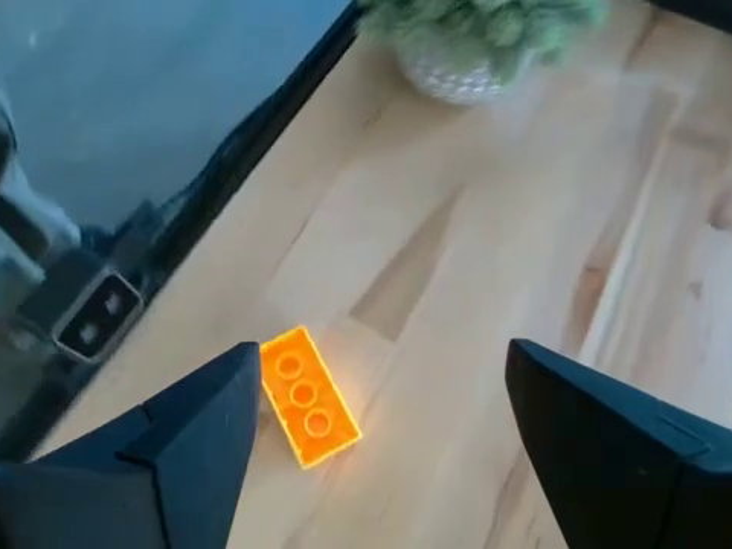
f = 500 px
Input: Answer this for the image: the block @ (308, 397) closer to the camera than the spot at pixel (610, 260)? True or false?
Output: true
